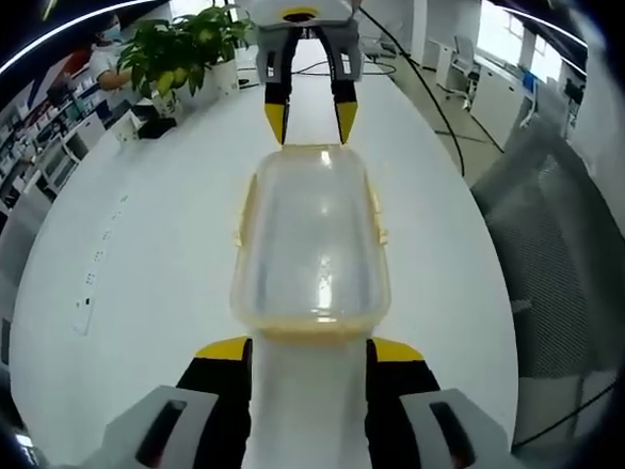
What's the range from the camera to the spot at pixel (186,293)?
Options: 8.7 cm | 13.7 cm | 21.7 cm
21.7 cm
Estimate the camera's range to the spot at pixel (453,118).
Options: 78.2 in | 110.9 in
78.2 in
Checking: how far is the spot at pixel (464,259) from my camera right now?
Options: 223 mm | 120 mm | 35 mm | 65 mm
223 mm
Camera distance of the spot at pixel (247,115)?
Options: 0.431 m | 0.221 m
0.431 m
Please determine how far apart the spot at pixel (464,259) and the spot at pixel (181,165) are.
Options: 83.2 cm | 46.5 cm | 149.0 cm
46.5 cm
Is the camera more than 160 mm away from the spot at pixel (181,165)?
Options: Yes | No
Yes
